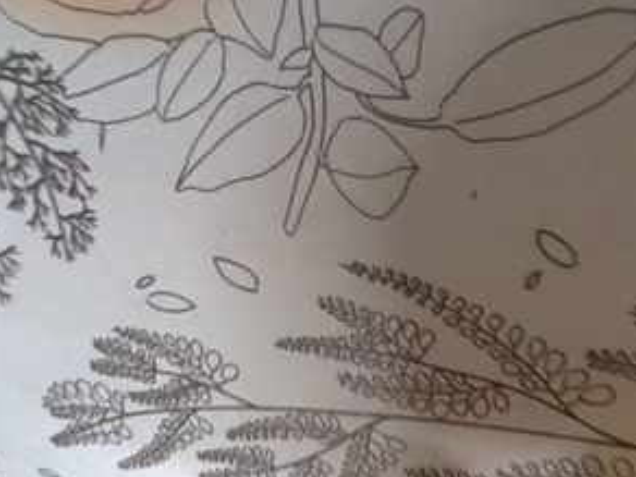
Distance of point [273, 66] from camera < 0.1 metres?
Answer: Yes.
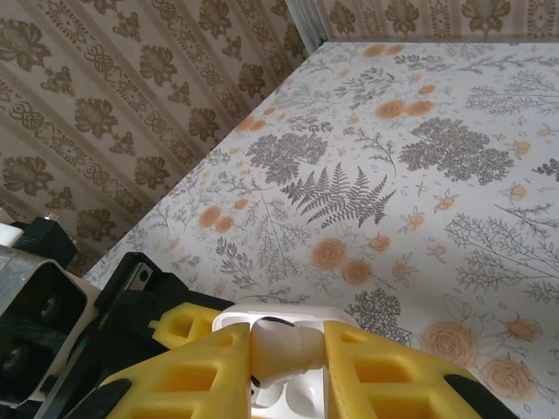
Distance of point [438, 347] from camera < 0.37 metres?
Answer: Yes.
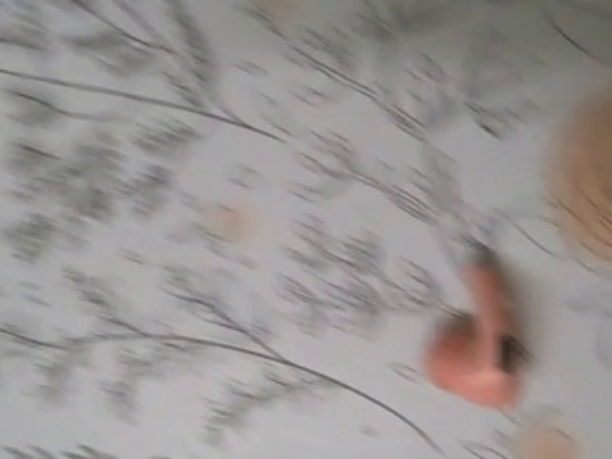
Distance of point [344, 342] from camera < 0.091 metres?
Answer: No.
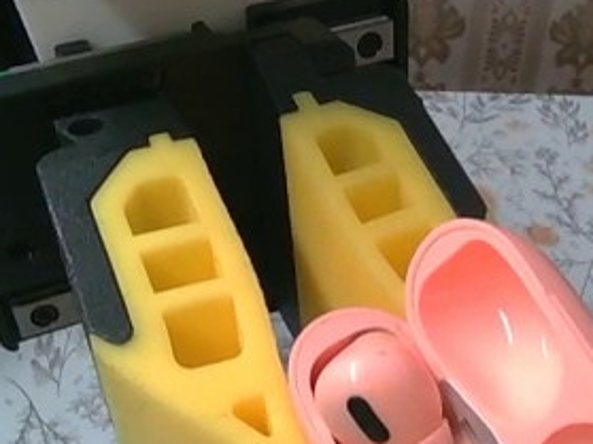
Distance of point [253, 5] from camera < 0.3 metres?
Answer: Yes.
